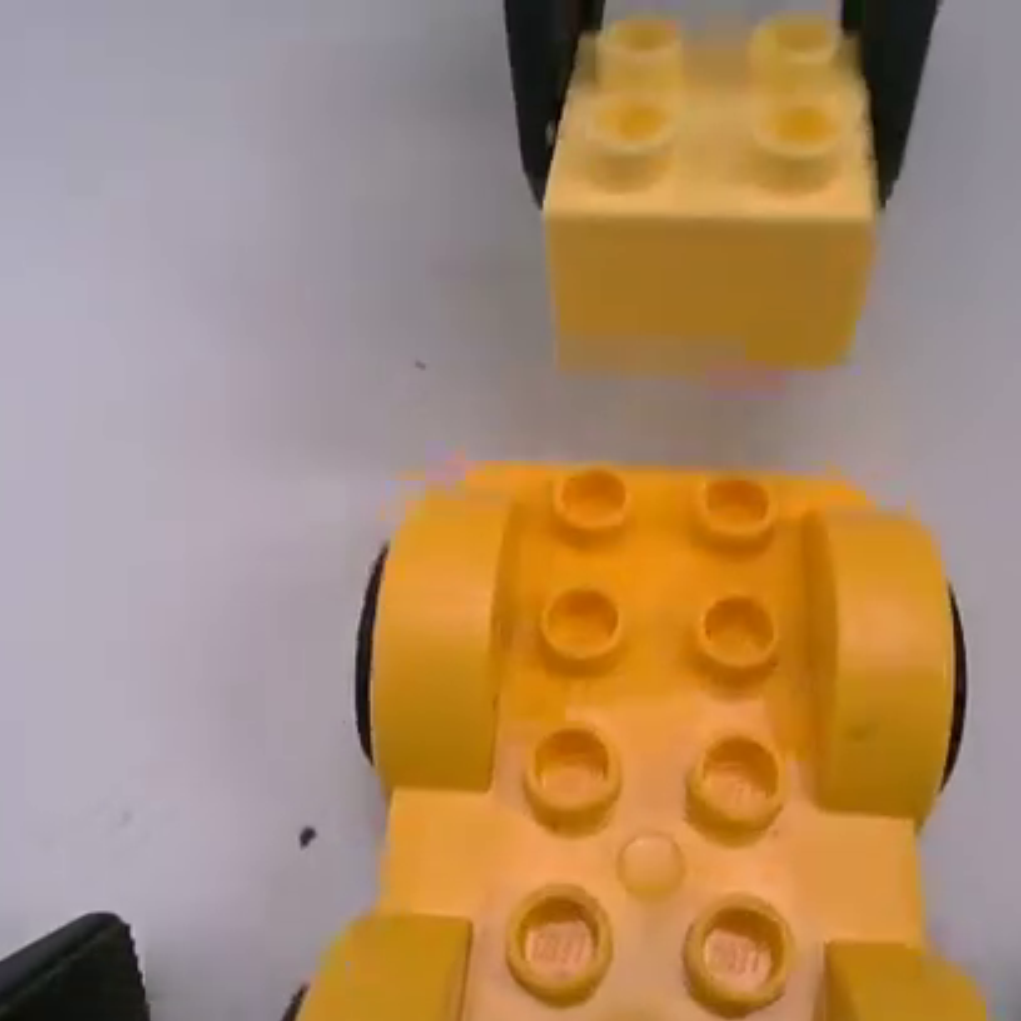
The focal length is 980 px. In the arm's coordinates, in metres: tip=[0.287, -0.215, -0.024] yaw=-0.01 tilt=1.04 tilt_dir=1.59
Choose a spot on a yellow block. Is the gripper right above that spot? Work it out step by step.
Yellow block: pixel (711, 186)
Where the gripper would land: (612, 964)
Offset right in the picture ≈ 0.011 m
Offset up in the picture ≈ 0.065 m
Picture right, in the arm's axes = (cos(yaw), sin(yaw)) = (cos(-0.01), sin(-0.01)) = (1.000, -0.010)
Picture up, in the arm's axes = (-sin(yaw), cos(yaw)) = (0.010, 1.000)
Move = offset right × picture right + offset up × picture up = 0.011 × (1.000, -0.010) + 0.065 × (0.010, 1.000) = (0.012, 0.065) m
New position = tip + move = (0.287, -0.215) + (0.012, 0.065) = (0.299, -0.150) m
Distance to move = √(0.012² + 0.065²) = 0.066 m
Lined up (within 0.02 m)? 0.066 ≥ 0.02, so no
